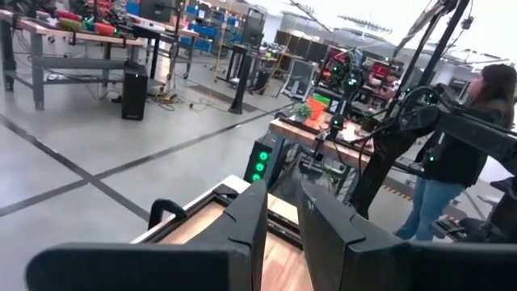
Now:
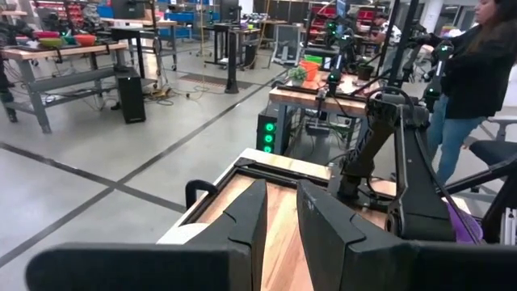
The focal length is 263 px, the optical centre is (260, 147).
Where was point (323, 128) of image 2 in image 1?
[316, 169]
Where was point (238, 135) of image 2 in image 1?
[231, 155]
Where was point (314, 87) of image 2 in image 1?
[316, 127]
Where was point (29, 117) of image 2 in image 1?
[25, 90]
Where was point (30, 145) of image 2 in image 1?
[17, 118]
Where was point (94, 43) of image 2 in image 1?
[112, 34]
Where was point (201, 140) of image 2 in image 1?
[192, 152]
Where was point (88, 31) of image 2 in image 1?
[110, 22]
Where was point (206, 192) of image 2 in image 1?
[173, 215]
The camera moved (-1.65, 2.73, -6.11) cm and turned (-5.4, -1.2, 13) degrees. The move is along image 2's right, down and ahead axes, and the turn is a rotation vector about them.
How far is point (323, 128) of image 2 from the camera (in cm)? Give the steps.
In image 1: (316, 169)
Lens distortion: small
Corrected for the turn = (316, 169) rotated by (5.4, 1.2, -13) degrees = (322, 131)
Parallax in y = 131 - 128 = 3 px, too small to triangulate
Depth by eye: about 275.9 cm
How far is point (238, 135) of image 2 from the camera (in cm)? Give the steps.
In image 1: (231, 155)
Lens distortion: small
Corrected for the turn = (231, 155) rotated by (5.4, 1.2, -13) degrees = (236, 136)
Parallax in x = 236 - 238 = -2 px, too small to triangulate
Depth by eye: about 322.2 cm
